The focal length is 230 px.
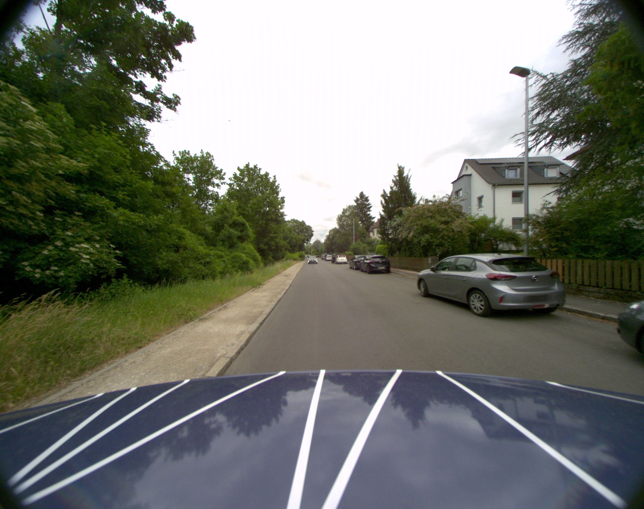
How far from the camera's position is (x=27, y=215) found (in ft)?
13.7

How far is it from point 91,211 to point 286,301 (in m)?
5.83

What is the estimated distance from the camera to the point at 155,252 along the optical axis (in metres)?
7.44

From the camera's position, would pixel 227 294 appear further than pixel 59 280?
Yes

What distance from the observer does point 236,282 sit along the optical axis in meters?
9.97

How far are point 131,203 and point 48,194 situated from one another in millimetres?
2272

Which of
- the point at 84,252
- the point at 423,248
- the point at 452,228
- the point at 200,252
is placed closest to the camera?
the point at 84,252

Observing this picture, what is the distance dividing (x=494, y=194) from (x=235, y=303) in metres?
27.0

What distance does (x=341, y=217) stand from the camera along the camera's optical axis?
7043 centimetres

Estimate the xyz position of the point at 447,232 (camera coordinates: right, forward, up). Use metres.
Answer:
(7.81, 14.22, 1.55)

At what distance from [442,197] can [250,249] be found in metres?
15.6

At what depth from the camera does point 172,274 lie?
31.4ft

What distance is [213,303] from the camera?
7.20 m

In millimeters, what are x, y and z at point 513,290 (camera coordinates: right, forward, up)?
(3937, 4678, -689)

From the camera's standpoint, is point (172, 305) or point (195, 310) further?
point (195, 310)

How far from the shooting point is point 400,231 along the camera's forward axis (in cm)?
1910

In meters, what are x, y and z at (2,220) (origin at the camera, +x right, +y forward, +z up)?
(-5.46, 3.85, 0.63)

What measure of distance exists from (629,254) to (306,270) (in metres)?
21.4

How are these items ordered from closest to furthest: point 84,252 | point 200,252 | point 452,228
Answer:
point 84,252
point 200,252
point 452,228

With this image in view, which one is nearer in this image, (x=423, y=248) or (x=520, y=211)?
(x=423, y=248)

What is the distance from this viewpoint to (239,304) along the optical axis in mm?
7628

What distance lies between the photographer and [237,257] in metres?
17.1

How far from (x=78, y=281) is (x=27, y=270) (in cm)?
74
